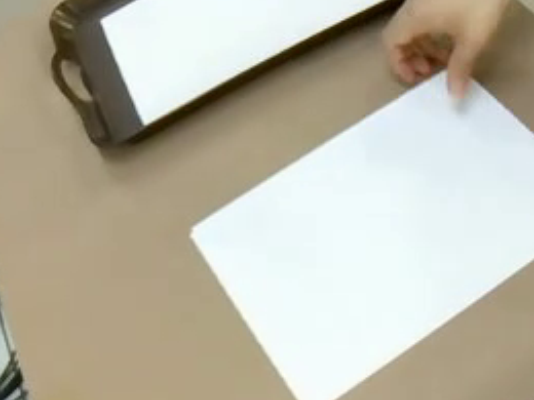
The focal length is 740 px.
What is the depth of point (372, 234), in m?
0.618
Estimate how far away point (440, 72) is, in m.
0.694
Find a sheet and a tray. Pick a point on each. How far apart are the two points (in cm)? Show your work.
Sheet: pixel (380, 234), depth ~ 61.7 cm
Tray: pixel (103, 101), depth ~ 75.1 cm
Offset in the image plane ~ 33.3 cm
Depth offset = 75.1 - 61.7 = 13.4 cm
Total distance = sqrt(offset in the image plane**2 + depth offset**2) = sqrt(33.3**2 + 13.4**2) = 35.9 cm
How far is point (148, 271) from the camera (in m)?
0.640
